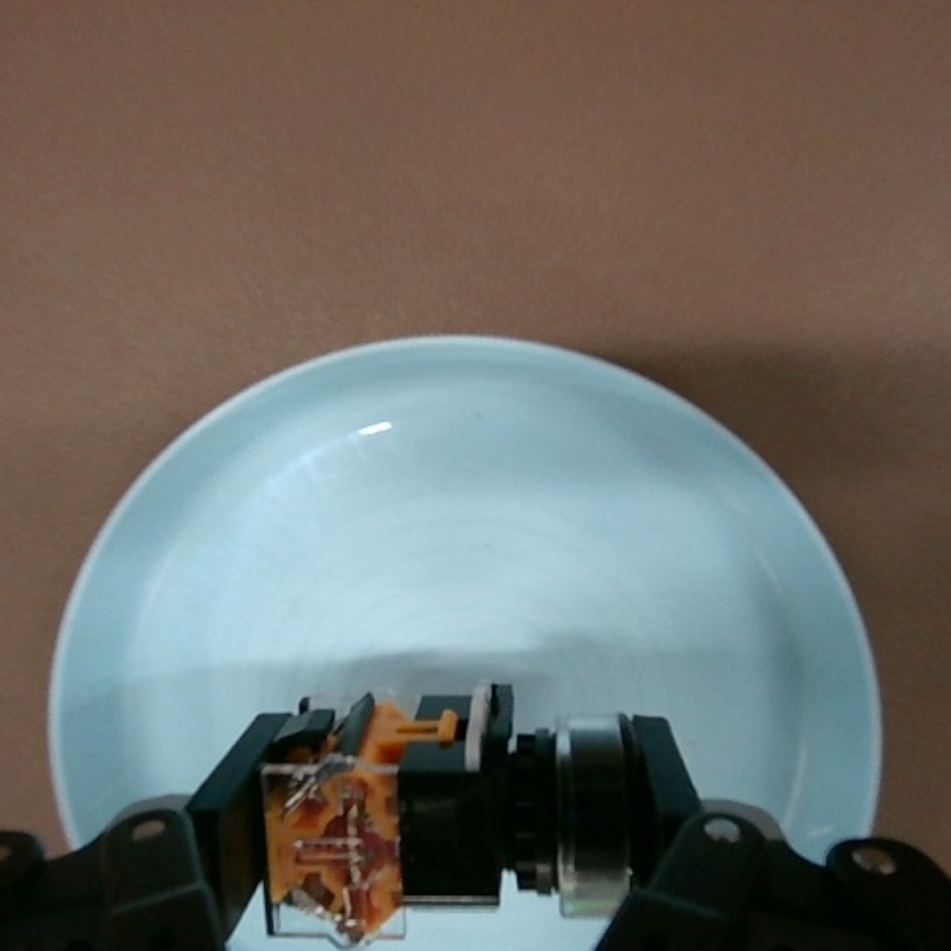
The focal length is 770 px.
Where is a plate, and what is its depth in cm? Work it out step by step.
Position in the image: (428, 514)
Opposite edges: (76, 586), (855, 602)
Size in pixels = √((855 − 76)² + (602 − 586)²) = 779 px
Real size ≈ 16.9 cm
Distance from the camera = focal length × real size ÷ size in pixels = 770 × 16.9 ÷ 779 = 16.7 cm
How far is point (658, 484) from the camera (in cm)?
17.3
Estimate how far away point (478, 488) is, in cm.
17.6
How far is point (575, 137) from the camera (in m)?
0.172
